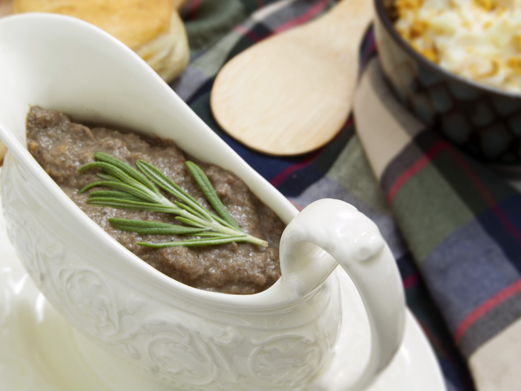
Q: I need to know if the gravy boat handle at <366, 271> is closer than 50 centimeters to the camera. Write 1 for yes and 0 for no.
A: 1
Q: Give me the range from the camera to the brown mushroom gravy at <167, 158>. Measure in cm. Digits only.
A: 32.1
Q: Which is the more faraway one, the surface at <230, 84> or the rosemary sprig at <155, 201>?
A: surface at <230, 84>
